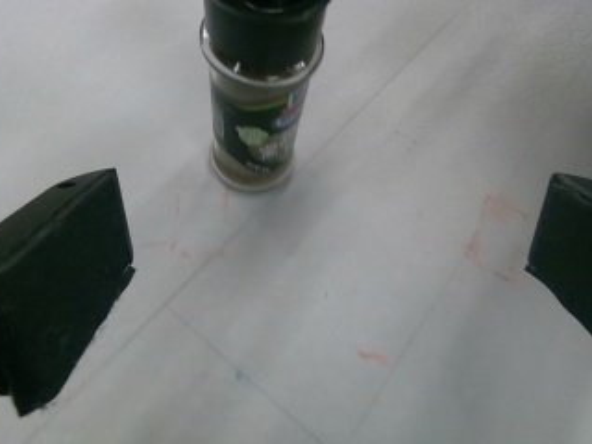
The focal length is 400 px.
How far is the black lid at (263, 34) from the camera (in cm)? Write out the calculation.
Physical span ≈ 3.4 cm
Edge pixels: (209, 34), (320, 34)
Span in the image = 320 − 209 = 111 px
Distance = focal length × physical span / span in the image = 400 × 3.4 / 111 = 12.3 cm
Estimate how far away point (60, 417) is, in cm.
14.5
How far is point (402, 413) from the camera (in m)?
0.165
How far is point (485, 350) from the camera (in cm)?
18.2
